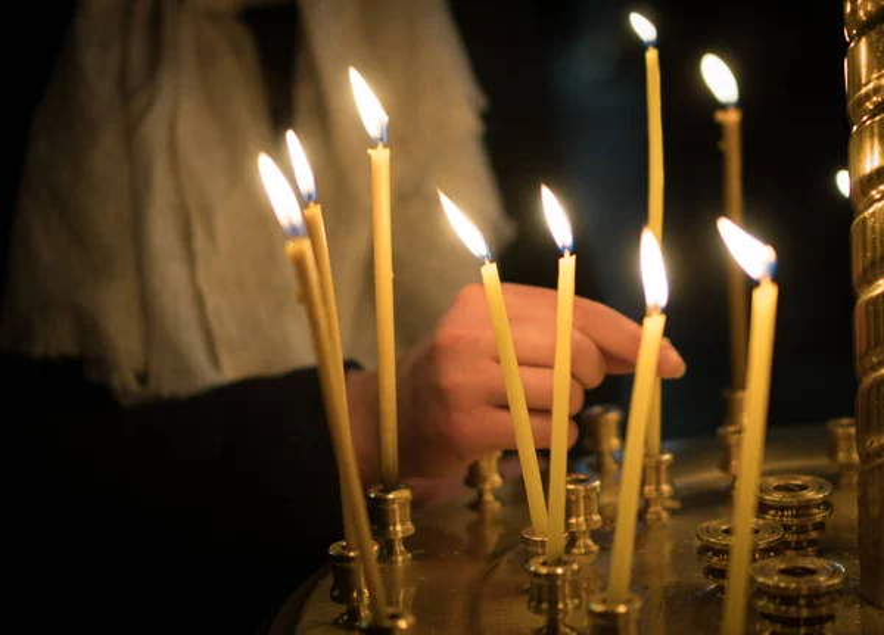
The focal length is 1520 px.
Now find how far the brass candle holder located at (724, 539) is from the spot at pixel (878, 195). -> 15.6 cm.
What is the depth value of the brass candle holder located at (724, 539)? -> 63.1 cm.
Report the depth value at the lit candle located at (329, 374). -> 56.3 cm.
does the spot at pixel (864, 151) sit closer to the lens than the spot at pixel (489, 416) does -> Yes.
